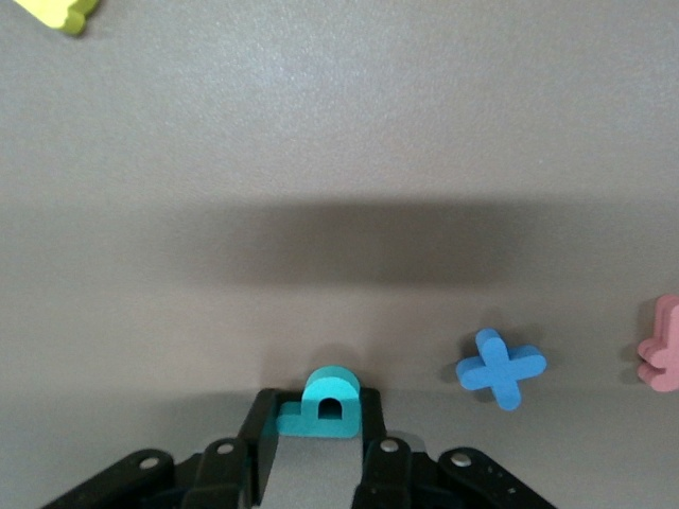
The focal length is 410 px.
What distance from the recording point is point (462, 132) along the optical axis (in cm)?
13.2

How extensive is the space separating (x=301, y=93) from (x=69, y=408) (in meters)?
0.15

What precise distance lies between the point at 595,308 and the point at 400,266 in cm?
7.2

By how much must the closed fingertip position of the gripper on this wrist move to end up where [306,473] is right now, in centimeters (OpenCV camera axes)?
(-0.5, 2.5, 0.2)

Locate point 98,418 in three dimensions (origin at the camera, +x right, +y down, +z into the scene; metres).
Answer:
(-0.097, 0.063, 0.161)

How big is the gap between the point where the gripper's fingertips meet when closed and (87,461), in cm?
9.6

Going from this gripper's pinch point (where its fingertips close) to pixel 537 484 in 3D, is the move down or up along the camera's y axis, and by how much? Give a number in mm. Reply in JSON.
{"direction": "down", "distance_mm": 30}

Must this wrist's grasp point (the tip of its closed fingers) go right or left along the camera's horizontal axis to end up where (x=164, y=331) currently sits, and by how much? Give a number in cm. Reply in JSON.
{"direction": "left", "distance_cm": 5.5}

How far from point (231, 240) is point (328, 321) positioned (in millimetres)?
45

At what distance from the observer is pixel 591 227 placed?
0.14 meters

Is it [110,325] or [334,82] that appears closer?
[334,82]

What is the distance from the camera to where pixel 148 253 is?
0.14m

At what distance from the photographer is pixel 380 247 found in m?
0.14

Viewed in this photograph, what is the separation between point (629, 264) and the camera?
0.14m

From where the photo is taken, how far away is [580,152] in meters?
0.13

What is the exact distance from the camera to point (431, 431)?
161 millimetres

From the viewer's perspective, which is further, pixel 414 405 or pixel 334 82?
pixel 414 405

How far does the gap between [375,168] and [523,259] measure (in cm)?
6.1

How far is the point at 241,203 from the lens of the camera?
139 mm

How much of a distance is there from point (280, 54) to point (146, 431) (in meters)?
0.15

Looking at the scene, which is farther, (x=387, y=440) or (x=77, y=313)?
(x=77, y=313)

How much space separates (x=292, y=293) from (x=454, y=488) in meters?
0.08

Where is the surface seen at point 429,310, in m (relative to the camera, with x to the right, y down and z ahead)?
(0.031, 0.018, 0.148)

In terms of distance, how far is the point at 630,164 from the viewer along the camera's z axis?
5.26 inches

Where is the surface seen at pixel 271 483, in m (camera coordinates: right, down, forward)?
(-0.030, 0.092, 0.168)
